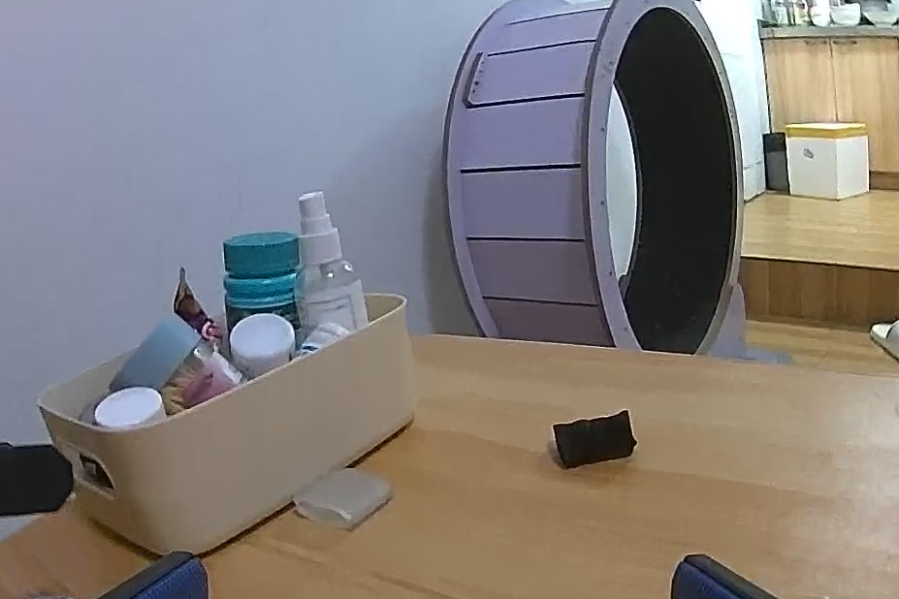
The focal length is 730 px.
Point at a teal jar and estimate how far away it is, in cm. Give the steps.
Pixel: (259, 261)
Edges: (224, 280), (295, 280)
Span in pixels = 295 - 224 = 71 px
True span ≈ 4.0 cm
Depth = focal length × true span / span in pixels = 730 × 4.0 / 71 = 41.1 cm
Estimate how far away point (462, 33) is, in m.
1.330
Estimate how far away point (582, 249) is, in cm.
106.9
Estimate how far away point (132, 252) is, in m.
0.904
